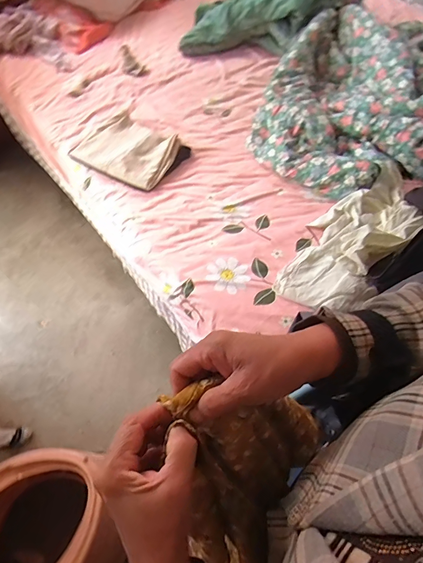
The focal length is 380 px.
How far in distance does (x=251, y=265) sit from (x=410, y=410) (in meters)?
0.874

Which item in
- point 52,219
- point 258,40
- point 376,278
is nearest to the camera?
point 376,278

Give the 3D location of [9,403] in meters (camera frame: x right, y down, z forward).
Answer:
(-0.759, 0.460, 1.416)

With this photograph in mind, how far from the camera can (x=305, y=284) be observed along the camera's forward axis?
109.7 cm

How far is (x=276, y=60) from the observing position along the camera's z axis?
64.59 inches

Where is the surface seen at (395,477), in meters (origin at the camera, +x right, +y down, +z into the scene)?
(0.112, 0.119, 0.229)

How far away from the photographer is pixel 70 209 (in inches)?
76.28

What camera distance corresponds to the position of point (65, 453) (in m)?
0.989

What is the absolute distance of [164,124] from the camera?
1493 mm

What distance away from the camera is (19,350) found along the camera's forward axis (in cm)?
155.0

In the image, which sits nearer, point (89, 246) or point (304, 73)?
point (304, 73)

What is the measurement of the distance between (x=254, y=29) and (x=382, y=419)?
1.813 m

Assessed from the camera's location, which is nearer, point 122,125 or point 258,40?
point 122,125

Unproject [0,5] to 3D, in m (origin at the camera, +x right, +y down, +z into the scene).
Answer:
(-1.038, -1.362, 1.855)

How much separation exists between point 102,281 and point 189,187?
27.52 inches

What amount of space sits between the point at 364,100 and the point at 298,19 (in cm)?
45.1

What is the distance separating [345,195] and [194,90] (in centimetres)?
82.9

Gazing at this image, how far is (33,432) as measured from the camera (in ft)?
4.489

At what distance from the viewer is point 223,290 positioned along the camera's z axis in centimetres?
104.9

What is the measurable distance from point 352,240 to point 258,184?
0.383m

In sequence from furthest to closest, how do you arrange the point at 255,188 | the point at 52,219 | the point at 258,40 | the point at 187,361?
the point at 52,219
the point at 258,40
the point at 255,188
the point at 187,361

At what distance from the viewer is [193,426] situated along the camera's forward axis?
32.6cm

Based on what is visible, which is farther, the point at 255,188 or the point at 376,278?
the point at 255,188
